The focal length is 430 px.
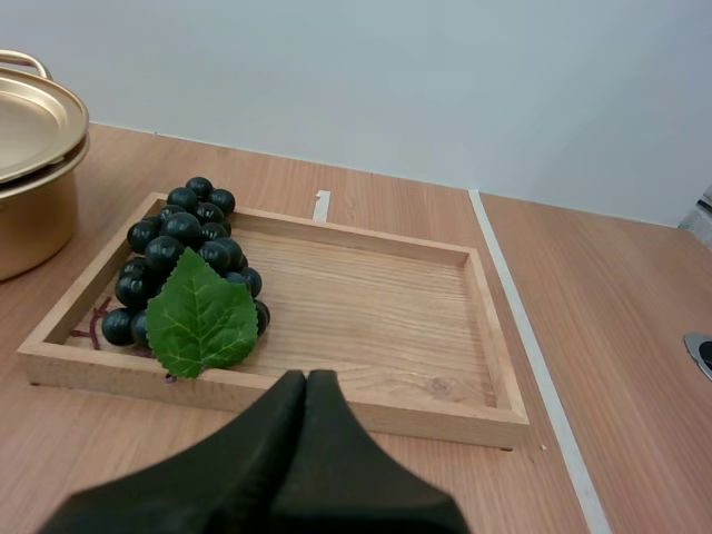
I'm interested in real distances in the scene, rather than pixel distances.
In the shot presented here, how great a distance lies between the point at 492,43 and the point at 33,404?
1.437 ft

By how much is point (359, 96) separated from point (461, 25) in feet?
0.367

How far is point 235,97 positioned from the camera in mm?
434

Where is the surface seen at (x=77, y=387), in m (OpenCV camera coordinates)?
(-0.147, 0.061, 0.223)

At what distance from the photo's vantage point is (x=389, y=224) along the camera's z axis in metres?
0.404

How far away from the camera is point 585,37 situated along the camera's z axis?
1.279 feet

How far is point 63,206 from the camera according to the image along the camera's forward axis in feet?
0.919

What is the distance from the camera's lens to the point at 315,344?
10.46 inches

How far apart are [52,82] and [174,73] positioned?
13.1cm

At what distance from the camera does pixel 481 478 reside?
8.93 inches

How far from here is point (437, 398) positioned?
25.2 cm

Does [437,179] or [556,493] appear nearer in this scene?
[556,493]

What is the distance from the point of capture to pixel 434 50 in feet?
1.314

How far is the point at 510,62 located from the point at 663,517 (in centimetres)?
37.5

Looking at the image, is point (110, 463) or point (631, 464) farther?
point (631, 464)

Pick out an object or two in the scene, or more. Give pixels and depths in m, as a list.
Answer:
- wooden tray (366, 296): 0.308 m
- green leaf (200, 322): 0.213 m

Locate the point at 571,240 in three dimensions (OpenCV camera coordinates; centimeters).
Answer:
(21.9, -3.1, 44.3)

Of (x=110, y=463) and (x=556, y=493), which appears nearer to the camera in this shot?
(x=110, y=463)
